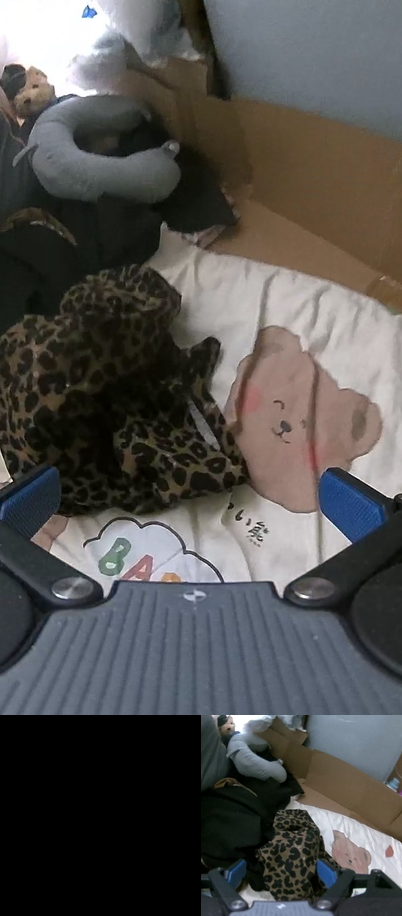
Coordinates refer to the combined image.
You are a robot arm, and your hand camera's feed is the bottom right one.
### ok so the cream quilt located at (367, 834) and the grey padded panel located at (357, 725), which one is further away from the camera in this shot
The cream quilt

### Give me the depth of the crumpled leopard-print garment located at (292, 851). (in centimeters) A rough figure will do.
31 cm

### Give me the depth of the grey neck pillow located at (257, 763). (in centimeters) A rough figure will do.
48 cm

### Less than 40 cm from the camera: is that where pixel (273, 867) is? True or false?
True

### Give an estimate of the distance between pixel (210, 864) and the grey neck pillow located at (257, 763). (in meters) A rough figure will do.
0.37 m

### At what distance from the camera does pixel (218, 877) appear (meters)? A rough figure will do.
0.08 m

